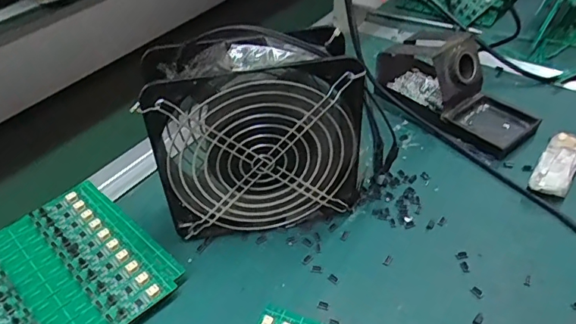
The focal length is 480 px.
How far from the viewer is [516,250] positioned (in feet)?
1.234

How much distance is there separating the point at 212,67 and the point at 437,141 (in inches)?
9.91

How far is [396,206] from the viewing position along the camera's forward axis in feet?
1.353

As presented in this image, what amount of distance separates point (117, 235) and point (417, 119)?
30.6 cm

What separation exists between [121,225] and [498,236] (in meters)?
0.305

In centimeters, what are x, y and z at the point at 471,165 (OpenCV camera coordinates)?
(17.1, 0.3, 44.6)

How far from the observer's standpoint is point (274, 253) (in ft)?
1.258

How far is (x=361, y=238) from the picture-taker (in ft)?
1.271

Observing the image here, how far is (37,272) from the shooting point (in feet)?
1.173

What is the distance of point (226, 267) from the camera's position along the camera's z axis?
373mm

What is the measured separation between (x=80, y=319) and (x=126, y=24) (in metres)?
0.391

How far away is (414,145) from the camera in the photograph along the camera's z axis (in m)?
0.470

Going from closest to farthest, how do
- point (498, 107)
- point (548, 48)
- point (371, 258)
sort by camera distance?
point (371, 258)
point (498, 107)
point (548, 48)

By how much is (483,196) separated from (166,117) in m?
0.278

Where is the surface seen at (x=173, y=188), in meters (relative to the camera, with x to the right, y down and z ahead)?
(-0.085, 0.019, 0.354)

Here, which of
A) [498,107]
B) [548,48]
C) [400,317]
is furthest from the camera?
[548,48]

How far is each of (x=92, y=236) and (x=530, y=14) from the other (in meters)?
0.621

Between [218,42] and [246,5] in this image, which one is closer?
[218,42]

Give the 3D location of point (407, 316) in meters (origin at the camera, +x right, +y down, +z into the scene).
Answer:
(0.084, 0.109, 0.338)

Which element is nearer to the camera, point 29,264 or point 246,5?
point 29,264

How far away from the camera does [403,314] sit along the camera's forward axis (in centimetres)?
33.9

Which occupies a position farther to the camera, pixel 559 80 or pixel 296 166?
pixel 559 80

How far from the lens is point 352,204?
1.326 feet
